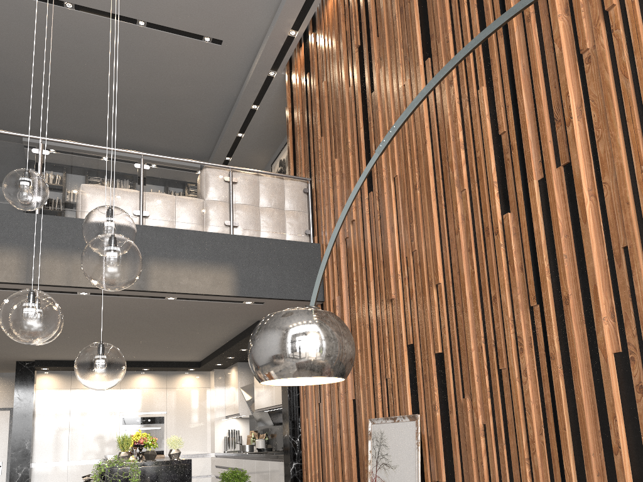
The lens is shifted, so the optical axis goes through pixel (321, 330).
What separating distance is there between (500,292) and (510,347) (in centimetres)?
34

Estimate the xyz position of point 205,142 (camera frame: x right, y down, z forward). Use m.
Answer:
(-1.83, -2.96, 8.63)

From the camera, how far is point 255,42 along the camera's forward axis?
21.4 feet

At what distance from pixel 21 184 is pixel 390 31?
11.1ft

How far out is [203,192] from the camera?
17.2 ft

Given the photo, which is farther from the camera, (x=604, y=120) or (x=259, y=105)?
(x=259, y=105)

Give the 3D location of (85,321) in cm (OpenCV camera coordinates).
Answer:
(-250, -10, 580)

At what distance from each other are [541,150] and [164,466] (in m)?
4.92

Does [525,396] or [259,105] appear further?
[259,105]

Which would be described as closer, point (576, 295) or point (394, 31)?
point (576, 295)

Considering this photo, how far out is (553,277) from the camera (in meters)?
2.81

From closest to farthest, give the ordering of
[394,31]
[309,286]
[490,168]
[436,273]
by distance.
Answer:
1. [490,168]
2. [436,273]
3. [394,31]
4. [309,286]

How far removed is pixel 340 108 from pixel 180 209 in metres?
1.79

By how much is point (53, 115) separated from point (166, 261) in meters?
4.45

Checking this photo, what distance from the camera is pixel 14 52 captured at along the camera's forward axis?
649cm

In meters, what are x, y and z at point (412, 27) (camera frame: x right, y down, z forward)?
(0.68, -2.28, 4.12)

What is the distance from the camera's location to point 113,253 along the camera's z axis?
2.17 meters

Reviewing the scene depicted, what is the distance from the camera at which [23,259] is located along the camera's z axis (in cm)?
443

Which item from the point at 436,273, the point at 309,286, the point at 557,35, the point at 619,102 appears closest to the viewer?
the point at 619,102

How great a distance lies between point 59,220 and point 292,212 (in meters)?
2.16

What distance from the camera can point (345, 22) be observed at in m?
5.24

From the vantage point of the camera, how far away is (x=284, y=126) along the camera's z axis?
7.92 m

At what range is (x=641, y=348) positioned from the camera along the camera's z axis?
2358mm
